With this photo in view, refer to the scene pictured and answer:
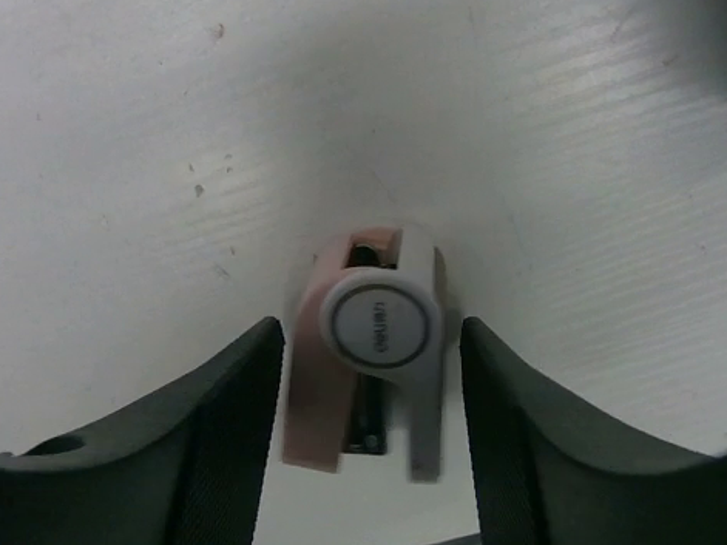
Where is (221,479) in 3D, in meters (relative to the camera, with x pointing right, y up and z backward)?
(-0.023, -0.034, -0.100)

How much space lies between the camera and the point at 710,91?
0.123m

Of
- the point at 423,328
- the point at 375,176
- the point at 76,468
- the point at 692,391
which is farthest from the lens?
the point at 692,391

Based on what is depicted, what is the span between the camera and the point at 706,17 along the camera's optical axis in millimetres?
117

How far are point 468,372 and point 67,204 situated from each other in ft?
0.335

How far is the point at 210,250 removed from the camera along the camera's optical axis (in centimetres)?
14.9

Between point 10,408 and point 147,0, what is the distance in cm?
12.3

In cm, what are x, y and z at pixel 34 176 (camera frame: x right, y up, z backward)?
(-7.7, 2.2, -14.4)

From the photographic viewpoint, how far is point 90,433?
3.38 inches

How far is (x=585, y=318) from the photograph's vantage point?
0.151m

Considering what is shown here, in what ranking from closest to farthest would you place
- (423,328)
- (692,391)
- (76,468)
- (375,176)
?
1. (76,468)
2. (423,328)
3. (375,176)
4. (692,391)

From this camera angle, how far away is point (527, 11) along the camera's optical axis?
11.9 cm

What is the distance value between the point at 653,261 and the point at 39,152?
147mm

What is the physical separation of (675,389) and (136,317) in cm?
14.5

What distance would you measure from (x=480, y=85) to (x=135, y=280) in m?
0.097

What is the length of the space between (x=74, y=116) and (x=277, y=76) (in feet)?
0.154

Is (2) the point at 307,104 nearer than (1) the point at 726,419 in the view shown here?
Yes

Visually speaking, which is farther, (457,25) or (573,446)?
(457,25)

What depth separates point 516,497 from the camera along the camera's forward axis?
71 millimetres

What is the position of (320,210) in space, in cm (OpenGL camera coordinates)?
(-1.0, 1.5, -14.2)

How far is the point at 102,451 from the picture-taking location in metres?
0.076

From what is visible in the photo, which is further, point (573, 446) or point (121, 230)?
point (121, 230)

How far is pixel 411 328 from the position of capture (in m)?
0.117
